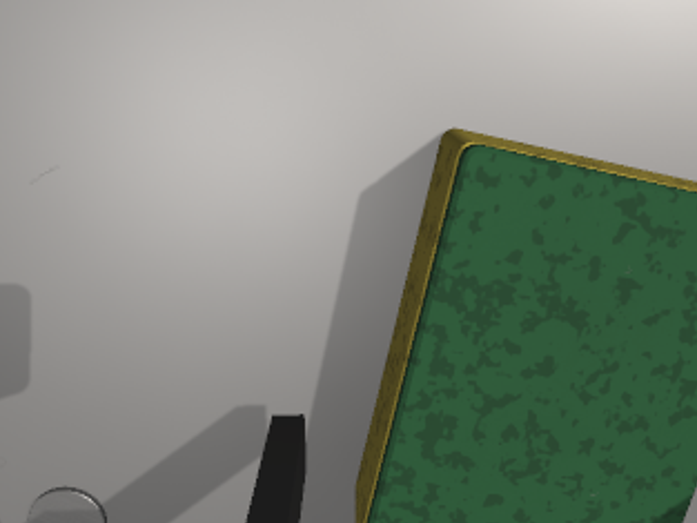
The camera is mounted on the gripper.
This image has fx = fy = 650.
* **the sponge at x=555, y=383 distance from lens:** 13.8 cm
* **point x=522, y=185 distance from lens:** 12.6 cm
* **the coin at x=67, y=521 distance from lens:** 19.3 cm
* **point x=588, y=346 distance from lens:** 13.6 cm
* **point x=110, y=43 distance from lens:** 15.5 cm
* **point x=649, y=23 distance from lens:** 15.1 cm
* **camera-to-point x=393, y=123 distance:** 16.0 cm
* **point x=477, y=125 depth (from camera):** 16.0 cm
